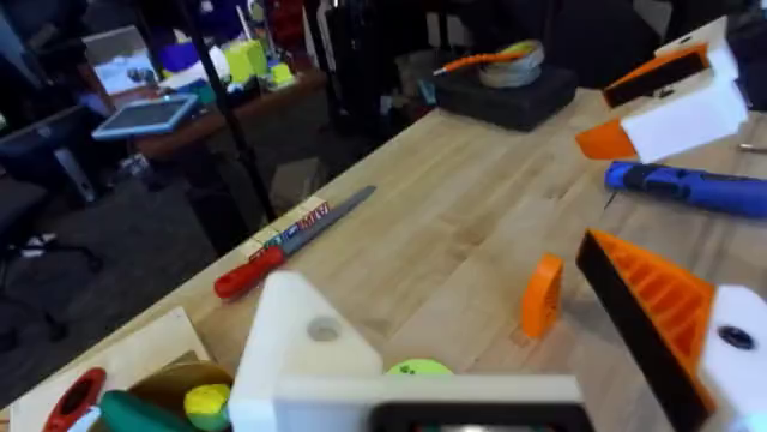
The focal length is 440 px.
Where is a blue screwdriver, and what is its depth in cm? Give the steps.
Position in the image: (688, 190)
Endpoints: (684, 202), (689, 169)
Size in the image = √((689 - 684)² + (202 - 169)²) = 33 px
Real size ≈ 4.4 cm
Distance = focal length × real size / size in the image = 440 × 4.4 / 33 = 58.7 cm
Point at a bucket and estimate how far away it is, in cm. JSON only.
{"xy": [180, 390], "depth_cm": 40.2}
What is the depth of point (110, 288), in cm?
212.2
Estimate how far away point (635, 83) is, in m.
0.377
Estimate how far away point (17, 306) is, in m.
1.998
